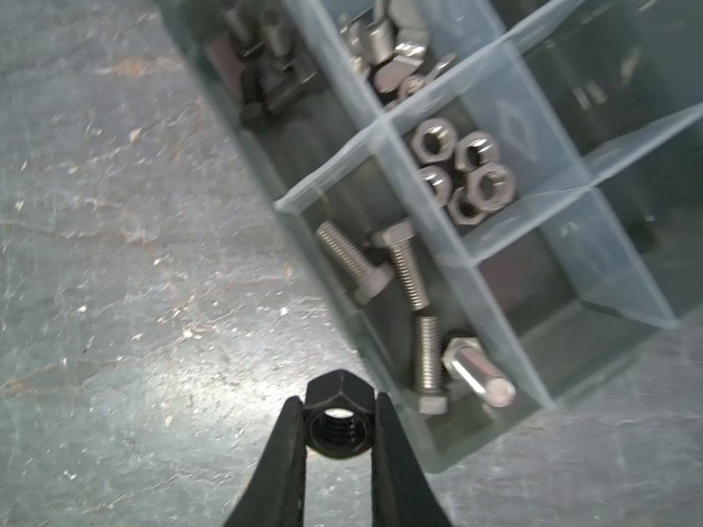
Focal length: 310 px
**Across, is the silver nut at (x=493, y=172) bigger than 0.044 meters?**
No.

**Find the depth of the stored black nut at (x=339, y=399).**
0.088 meters.

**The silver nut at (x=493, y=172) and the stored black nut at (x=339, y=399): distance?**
0.143 meters.

